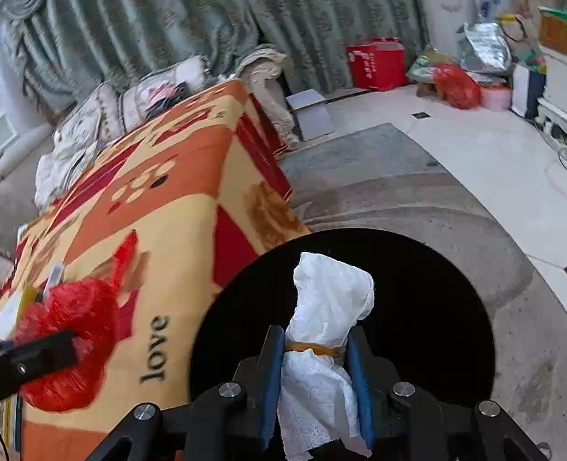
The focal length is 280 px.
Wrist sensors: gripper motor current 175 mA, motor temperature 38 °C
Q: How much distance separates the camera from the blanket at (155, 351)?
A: The camera is 18 cm from the blanket at (155, 351).
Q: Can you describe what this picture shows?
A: A gripper holds a tied white plastic bag over a round black bin beside a bed with a patterned cover, with curtains and various bags in the background.
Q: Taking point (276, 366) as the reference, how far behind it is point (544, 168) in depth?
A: I'd say 70 cm.
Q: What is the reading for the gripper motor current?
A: The gripper motor current reads 175 mA.
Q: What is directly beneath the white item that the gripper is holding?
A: A round black container is beneath the white item.
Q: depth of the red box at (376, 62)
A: Close to 160 cm.
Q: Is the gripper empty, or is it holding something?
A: Holding something
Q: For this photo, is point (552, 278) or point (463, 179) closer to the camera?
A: That's point (552, 278).
